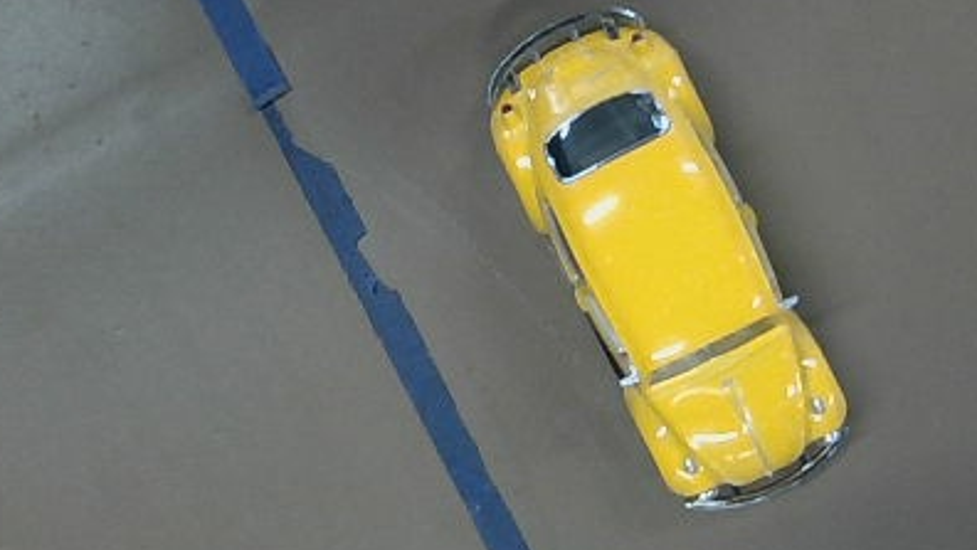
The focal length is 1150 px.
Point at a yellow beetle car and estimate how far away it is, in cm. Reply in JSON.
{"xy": [603, 136], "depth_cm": 25.5}
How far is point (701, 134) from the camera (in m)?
0.267
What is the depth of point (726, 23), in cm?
28.2
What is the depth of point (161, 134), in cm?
29.7
